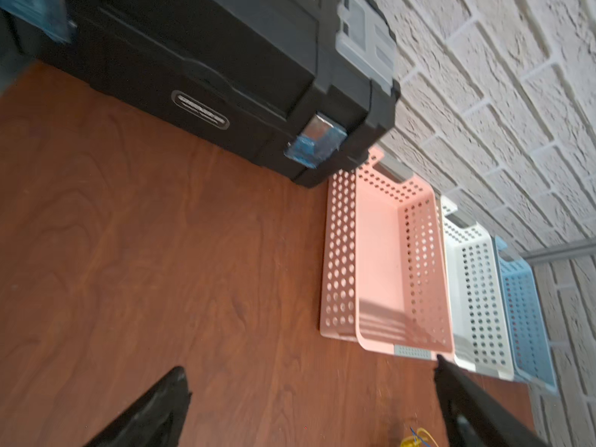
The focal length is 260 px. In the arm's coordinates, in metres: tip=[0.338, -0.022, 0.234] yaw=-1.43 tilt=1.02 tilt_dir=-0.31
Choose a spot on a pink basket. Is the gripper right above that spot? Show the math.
Pink basket: pixel (384, 308)
Where the gripper would land: (189, 353)
Offset right in the image: about 0.299 m
Offset up in the image: about 0.059 m
Image right, in the arm's axes = (cos(yaw), sin(yaw)) = (cos(-1.43), sin(-1.43)) = (0.140, -0.990)
Image up, in the arm's axes = (-sin(yaw), cos(yaw)) = (0.990, 0.140)
Move = offset right * image right + offset up * image up = 0.299 * (0.140, -0.990) + 0.059 * (0.990, 0.140) = (0.100, -0.288) m
New position = tip + move = (0.338, -0.022) + (0.100, -0.288) = (0.438, -0.310) m
Length of the move = sqrt(0.100^2 + (-0.288)^2) = 0.305 m
Lined up (within 0.02 m)? 0.305 >= 0.02, so no
